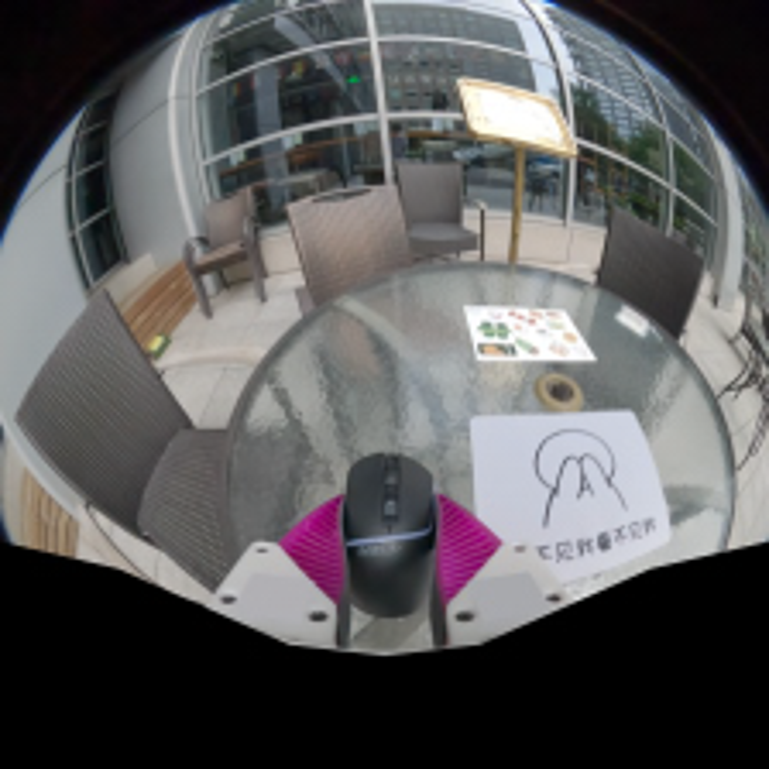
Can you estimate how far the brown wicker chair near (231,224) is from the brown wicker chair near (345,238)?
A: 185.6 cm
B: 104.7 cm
A
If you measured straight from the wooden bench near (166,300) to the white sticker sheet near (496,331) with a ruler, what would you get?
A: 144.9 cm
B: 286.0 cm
B
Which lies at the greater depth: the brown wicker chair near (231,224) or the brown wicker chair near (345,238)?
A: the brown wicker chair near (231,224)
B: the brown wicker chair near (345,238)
A
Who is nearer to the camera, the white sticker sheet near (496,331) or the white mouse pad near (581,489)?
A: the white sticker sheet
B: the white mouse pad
B
